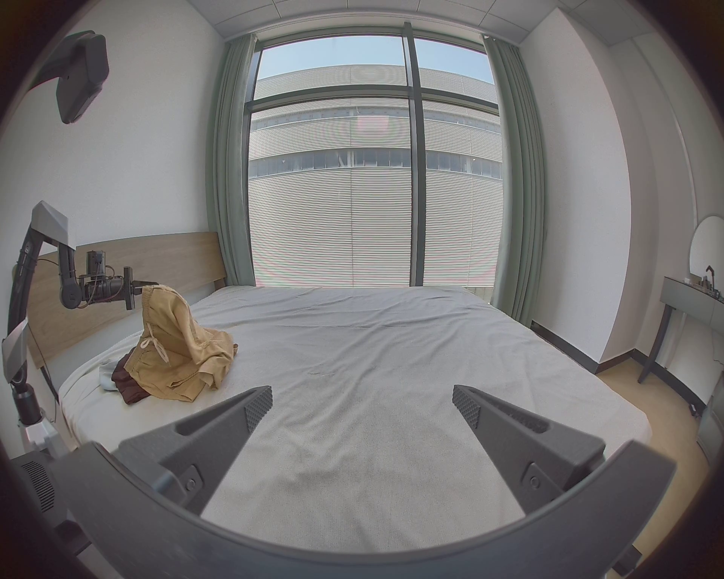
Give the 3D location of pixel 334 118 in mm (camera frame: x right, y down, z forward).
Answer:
(-219, -1435, 1294)

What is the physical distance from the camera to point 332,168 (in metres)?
1.41

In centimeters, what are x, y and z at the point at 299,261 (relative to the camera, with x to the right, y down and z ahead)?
(-51.2, -24.5, 158.2)

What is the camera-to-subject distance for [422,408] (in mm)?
399

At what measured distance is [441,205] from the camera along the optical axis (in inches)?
53.96

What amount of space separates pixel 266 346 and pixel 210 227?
4.434 ft

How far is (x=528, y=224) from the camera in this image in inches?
47.47

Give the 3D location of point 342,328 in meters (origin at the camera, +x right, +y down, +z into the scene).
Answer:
(-0.078, 0.162, 0.817)

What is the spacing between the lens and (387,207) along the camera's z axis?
148.9cm

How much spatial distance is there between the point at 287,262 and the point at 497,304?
1783 mm

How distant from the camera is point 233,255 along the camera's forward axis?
1415mm

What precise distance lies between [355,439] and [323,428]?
75mm

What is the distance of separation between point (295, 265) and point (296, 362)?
1149 mm

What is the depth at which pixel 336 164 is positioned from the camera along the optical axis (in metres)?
1.40

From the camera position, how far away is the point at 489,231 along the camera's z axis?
1396 millimetres

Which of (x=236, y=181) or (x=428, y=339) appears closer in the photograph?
(x=428, y=339)

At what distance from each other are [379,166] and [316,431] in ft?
5.51

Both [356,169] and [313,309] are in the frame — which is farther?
[356,169]

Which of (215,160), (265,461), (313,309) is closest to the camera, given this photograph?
(265,461)

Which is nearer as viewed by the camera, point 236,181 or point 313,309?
point 313,309

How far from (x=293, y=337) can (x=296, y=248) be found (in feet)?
3.31

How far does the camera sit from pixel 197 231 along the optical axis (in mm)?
1224

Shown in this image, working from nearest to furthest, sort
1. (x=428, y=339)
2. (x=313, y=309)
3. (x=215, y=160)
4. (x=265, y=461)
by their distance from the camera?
(x=265, y=461), (x=428, y=339), (x=313, y=309), (x=215, y=160)
